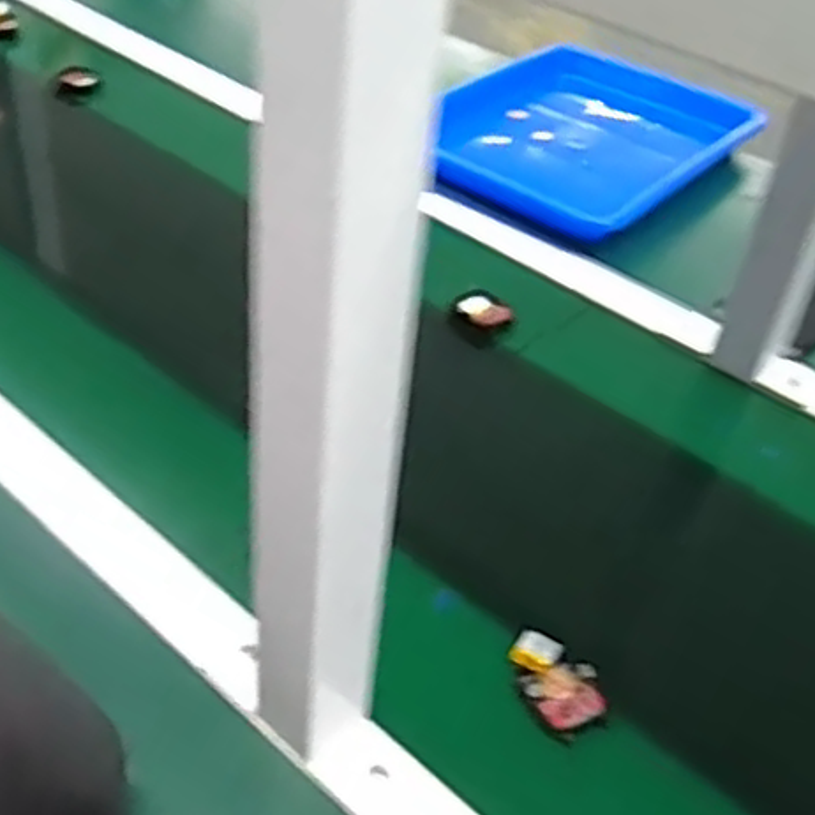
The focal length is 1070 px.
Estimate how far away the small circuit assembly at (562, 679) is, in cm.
54.9
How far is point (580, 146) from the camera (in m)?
0.997
